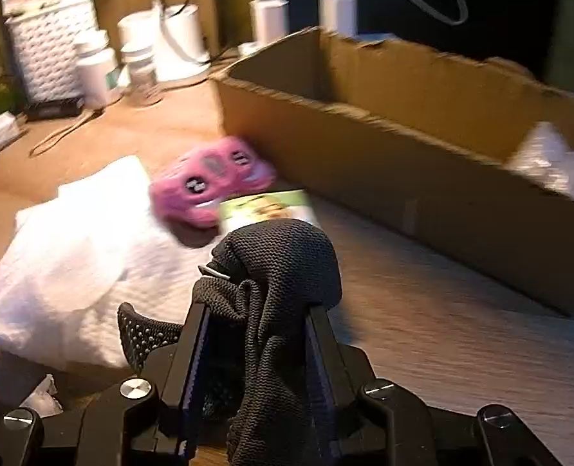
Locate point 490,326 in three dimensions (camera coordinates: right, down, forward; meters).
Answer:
(0.100, 0.047, 0.174)

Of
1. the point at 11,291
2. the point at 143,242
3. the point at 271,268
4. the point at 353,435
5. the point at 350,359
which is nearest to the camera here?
the point at 353,435

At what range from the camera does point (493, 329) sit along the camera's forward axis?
0.564ft

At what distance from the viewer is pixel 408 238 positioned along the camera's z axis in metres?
0.219

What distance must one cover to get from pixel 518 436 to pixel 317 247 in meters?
0.081

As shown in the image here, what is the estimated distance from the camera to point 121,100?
37.9 cm

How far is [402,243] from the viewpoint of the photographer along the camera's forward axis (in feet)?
0.712

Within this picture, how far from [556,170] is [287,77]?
213mm

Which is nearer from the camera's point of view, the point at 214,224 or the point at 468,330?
the point at 468,330

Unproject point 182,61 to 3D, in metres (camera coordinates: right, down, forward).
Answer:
(-0.111, -0.185, 0.389)

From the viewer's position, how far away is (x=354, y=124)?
185 mm

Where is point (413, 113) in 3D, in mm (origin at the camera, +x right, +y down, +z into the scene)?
(101, -92, 291)

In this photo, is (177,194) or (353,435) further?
(177,194)

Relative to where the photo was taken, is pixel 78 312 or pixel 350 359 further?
pixel 78 312

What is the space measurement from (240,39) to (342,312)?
474mm

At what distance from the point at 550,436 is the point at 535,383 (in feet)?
0.091

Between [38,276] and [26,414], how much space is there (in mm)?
127

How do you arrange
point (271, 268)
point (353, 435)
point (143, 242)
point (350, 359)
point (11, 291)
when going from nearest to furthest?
1. point (353, 435)
2. point (350, 359)
3. point (271, 268)
4. point (11, 291)
5. point (143, 242)

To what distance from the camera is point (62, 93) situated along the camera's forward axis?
0.374m

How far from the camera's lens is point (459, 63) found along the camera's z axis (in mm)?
247

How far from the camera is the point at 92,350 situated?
16.2 centimetres

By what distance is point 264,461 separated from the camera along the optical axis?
0.348 ft

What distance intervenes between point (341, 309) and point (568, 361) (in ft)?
0.401
